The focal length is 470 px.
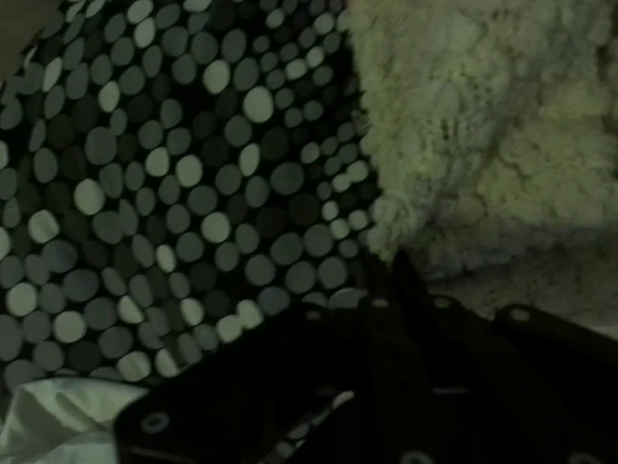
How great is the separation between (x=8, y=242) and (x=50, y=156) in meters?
0.098

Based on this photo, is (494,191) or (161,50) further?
(161,50)

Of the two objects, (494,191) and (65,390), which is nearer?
(494,191)

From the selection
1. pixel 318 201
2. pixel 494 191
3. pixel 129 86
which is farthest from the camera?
pixel 129 86

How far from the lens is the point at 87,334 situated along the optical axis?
42.6 cm

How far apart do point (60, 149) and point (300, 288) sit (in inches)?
9.29

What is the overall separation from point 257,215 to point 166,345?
15.3 centimetres

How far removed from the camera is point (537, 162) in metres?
0.157

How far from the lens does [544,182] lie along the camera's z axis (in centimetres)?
15.6

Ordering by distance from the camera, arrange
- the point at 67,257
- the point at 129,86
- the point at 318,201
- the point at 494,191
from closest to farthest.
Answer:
1. the point at 494,191
2. the point at 318,201
3. the point at 129,86
4. the point at 67,257

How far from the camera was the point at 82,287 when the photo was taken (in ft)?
1.359

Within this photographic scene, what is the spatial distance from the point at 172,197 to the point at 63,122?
0.402 feet

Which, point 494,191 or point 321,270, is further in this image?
point 321,270

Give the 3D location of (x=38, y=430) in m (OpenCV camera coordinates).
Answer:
(-0.243, 0.179, 0.417)

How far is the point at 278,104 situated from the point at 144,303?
208 mm

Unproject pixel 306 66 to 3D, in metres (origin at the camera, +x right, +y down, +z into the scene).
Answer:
(-0.002, -0.105, 0.301)

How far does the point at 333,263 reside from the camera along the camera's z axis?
0.316 metres

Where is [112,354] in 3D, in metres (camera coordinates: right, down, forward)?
(-0.177, 0.110, 0.422)

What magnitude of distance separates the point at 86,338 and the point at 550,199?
1.336 ft

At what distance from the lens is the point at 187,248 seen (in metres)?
0.352

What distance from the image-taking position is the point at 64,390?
427 millimetres

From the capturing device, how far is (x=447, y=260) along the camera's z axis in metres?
0.162

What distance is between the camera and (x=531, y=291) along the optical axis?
16.6cm
